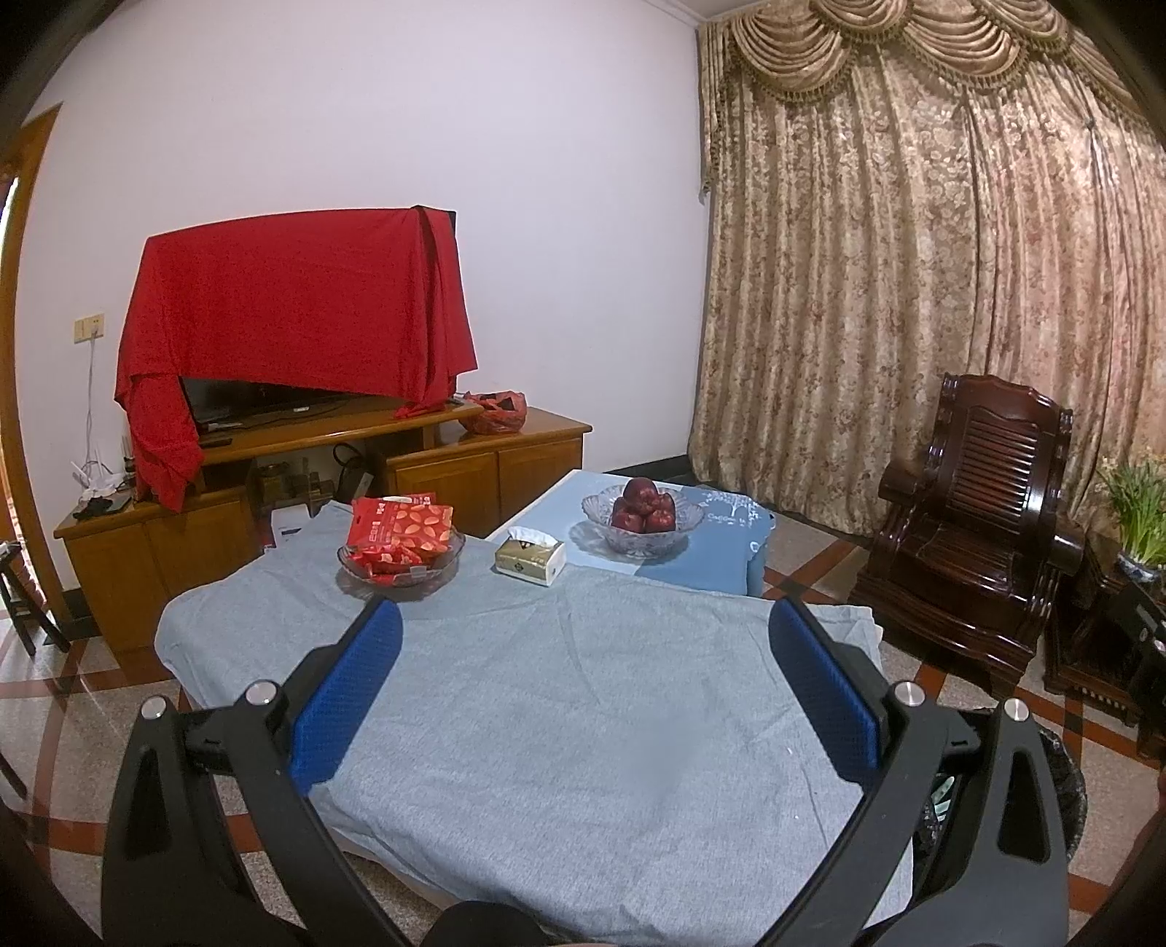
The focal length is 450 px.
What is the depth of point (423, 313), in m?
1.329
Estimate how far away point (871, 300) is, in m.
1.850
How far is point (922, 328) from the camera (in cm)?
162.3
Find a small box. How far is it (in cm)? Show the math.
Pixel: (524, 560)
Endpoints: (495, 559), (564, 565)
Size in pixels = √((564 - 495)² + (565 - 559)²) = 69 px
True size ≈ 13.6 cm
Depth = focal length · true size / size in pixels = 450 · 13.6 / 69 = 88.7 cm
